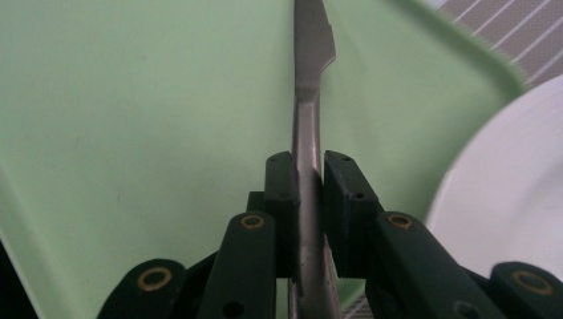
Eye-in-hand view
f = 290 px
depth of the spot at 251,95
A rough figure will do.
17 centimetres
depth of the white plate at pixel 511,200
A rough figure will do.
11 centimetres
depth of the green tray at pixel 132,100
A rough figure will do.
19 centimetres
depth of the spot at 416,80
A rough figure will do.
16 centimetres
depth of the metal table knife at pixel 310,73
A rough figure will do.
16 centimetres
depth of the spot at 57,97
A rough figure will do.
20 centimetres
